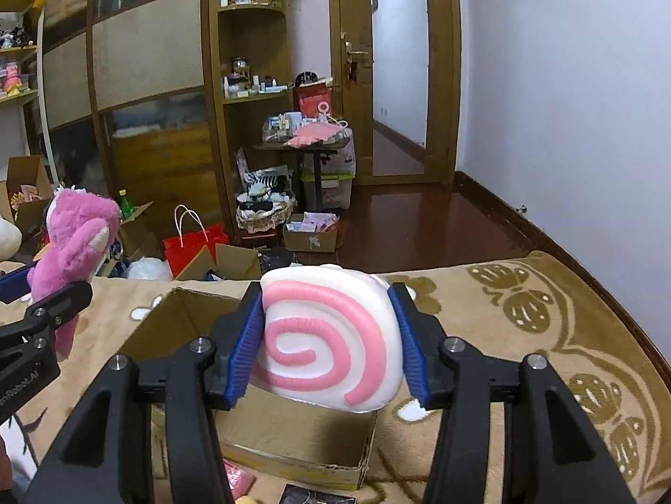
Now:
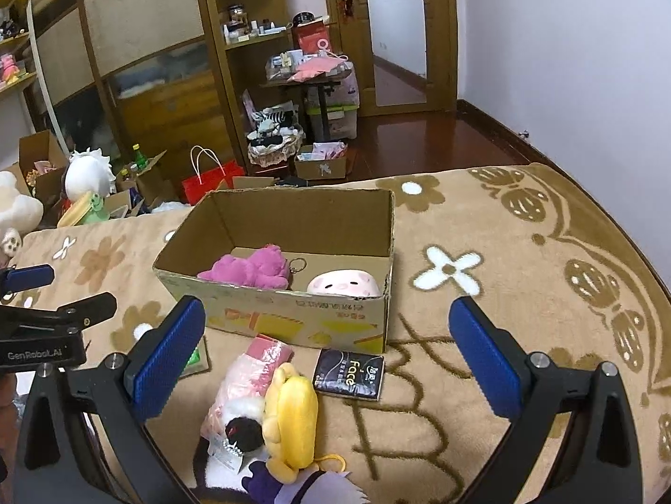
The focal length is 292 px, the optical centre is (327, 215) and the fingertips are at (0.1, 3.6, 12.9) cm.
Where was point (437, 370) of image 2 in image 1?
out of view
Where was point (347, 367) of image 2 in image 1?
out of view
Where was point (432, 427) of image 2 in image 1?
out of view
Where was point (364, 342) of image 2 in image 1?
[335, 484]
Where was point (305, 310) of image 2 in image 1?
[268, 461]
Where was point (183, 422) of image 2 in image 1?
out of view
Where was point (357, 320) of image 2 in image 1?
[328, 475]
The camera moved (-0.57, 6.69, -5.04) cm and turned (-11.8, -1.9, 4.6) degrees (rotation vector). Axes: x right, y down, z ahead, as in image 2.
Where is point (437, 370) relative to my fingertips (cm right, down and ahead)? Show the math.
Match in image 1: out of view, so can't triangulate
Depth by eye ~ 24.8 cm
Right of the camera ~ 11.0 cm
Down from the camera ~ 15.6 cm
From the fingertips = (right, down, depth) - fingertips = (11.0, 15.6, 24.8) - (0.1, 3.6, 12.9) = (10.9, 12.0, 11.9) cm
Between the fingers? no
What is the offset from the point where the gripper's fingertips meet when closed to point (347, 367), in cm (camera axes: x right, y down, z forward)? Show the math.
Match in image 1: out of view, so can't triangulate
Depth by eye ~ 25.1 cm
Right of the camera ~ 1.9 cm
Down from the camera ~ 14.5 cm
From the fingertips = (right, down, depth) - fingertips = (1.9, 14.5, 25.1) - (0.1, 3.6, 12.9) = (1.8, 10.9, 12.2) cm
Between the fingers? no
